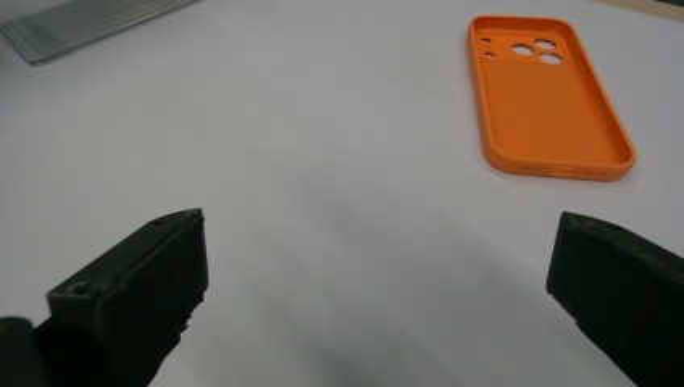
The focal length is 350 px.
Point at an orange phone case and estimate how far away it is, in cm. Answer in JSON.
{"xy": [549, 97], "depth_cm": 22.2}
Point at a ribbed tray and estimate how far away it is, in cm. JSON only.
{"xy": [89, 23], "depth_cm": 30.7}
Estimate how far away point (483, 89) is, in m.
0.216
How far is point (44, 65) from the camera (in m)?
0.270
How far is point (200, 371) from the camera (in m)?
0.131
